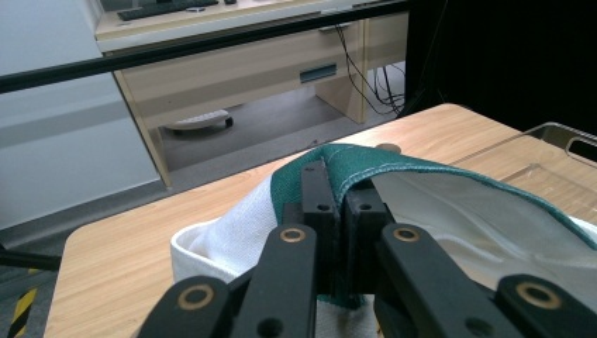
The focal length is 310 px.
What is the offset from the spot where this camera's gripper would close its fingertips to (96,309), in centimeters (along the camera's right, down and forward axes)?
(-25.0, 16.1, 24.7)

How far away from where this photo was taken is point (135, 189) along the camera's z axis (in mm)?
1485

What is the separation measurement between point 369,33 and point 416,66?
1.057 feet

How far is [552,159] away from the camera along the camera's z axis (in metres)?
0.496

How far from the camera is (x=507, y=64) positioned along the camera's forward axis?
1.341m

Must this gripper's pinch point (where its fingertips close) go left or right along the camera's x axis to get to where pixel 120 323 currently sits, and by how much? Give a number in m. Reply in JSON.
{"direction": "left", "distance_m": 0.212}

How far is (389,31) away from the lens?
1663mm

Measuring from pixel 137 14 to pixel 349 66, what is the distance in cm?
105.5

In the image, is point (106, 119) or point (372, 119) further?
point (372, 119)

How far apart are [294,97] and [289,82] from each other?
0.738 meters

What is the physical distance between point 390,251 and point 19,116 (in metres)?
1.524

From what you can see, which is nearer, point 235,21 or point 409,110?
point 235,21

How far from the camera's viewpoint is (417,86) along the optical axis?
1543mm

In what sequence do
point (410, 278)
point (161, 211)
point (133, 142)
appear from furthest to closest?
1. point (133, 142)
2. point (161, 211)
3. point (410, 278)

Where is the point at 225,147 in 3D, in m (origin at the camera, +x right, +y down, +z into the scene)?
(-0.423, -0.126, 1.799)

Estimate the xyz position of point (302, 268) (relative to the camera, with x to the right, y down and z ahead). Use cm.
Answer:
(0.1, 2.0, 6.1)

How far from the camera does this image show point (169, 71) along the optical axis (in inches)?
51.65

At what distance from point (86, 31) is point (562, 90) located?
1.818 metres

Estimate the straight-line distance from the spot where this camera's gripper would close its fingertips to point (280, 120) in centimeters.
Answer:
194.2

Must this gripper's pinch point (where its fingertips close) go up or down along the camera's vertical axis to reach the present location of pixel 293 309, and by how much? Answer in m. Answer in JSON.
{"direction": "down", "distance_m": 0.017}

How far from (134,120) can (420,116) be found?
1189 mm

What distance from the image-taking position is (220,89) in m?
1.446

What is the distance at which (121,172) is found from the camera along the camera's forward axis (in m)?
1.405

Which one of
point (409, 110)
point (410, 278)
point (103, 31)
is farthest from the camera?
point (409, 110)

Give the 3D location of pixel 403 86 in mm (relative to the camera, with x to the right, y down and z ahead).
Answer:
(654, -507, 1881)

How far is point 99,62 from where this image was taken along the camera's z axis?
90.3 centimetres
